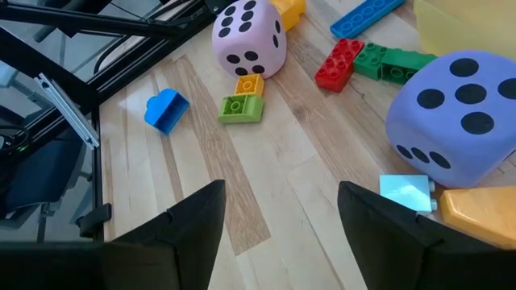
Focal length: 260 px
**Before I do anything, I need to know how wide the blue block near x=167, y=105 is. In cm, please. A rough figure will do. Answer in JSON.**
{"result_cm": 5}

**Compare the depth of the orange-yellow block near x=250, y=84 and the purple die near x=450, y=128. Which is farther? Answer in JSON.**
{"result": "orange-yellow block"}

**Measure the orange-yellow block near x=250, y=84 to the blue block near x=167, y=105, straight line. In cm, please. A rough figure will do. Answer in JSON.**
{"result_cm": 13}

**Which has more distance from the camera: the blue block near x=167, y=105 or the pink die near x=247, y=36? Answer in JSON.**
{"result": "blue block"}

**If I drew a straight line from the purple die near x=450, y=128 to the pink die near x=247, y=36, how long would it be? In cm, please. A rough figure will do. Answer in JSON.**
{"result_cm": 23}

